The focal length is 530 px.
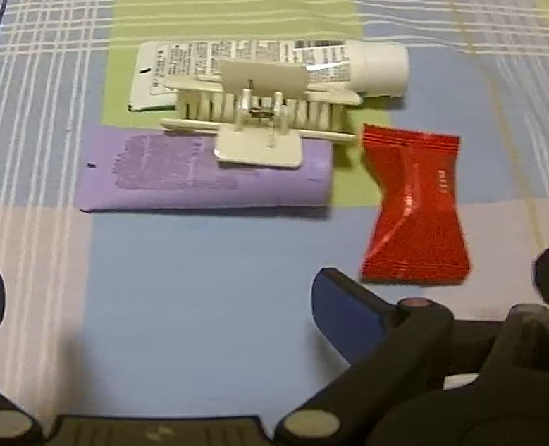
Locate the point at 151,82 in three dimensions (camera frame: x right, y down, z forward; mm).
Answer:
(-63, -73, 261)

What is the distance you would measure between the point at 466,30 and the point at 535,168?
0.100 meters

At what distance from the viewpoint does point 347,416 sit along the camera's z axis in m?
0.070

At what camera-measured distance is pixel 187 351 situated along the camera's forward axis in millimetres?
213

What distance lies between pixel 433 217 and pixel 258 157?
0.080 m

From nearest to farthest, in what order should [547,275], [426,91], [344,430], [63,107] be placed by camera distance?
[344,430], [547,275], [63,107], [426,91]

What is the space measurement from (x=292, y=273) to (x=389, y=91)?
0.105 meters

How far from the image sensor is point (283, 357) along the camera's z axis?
0.713 ft

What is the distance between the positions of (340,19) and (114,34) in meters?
0.135

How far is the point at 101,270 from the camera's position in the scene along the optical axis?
0.729 ft

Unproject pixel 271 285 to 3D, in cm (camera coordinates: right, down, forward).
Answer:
(-0.1, 2.7, 22.9)

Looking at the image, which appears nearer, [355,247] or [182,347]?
[182,347]

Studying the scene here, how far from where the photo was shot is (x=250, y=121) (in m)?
0.217

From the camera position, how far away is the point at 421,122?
0.894 ft

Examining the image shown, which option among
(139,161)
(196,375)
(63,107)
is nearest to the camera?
(196,375)

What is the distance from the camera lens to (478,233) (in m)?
0.250

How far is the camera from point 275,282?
23.0cm

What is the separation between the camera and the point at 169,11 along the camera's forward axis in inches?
11.32

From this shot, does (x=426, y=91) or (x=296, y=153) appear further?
(x=426, y=91)

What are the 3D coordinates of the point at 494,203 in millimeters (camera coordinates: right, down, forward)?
(115, -6, 257)

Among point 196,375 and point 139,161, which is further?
point 139,161

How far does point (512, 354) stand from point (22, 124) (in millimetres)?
248
